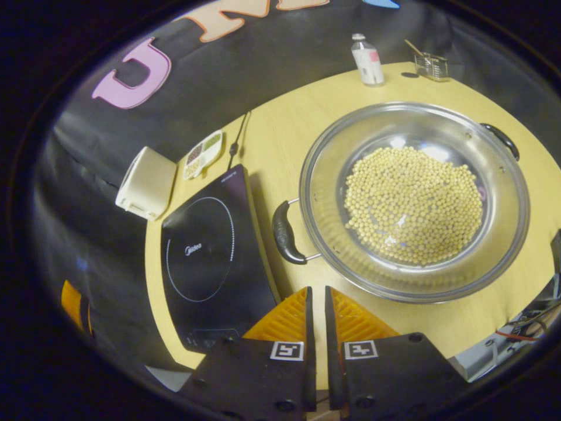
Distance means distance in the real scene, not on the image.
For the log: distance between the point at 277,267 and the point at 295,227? 7.5 cm
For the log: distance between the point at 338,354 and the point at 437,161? 29.3 cm
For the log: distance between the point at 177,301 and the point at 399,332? 37.5 cm
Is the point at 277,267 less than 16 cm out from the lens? no
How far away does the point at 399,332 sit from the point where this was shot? 14.9 cm
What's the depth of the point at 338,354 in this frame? 5.6 cm
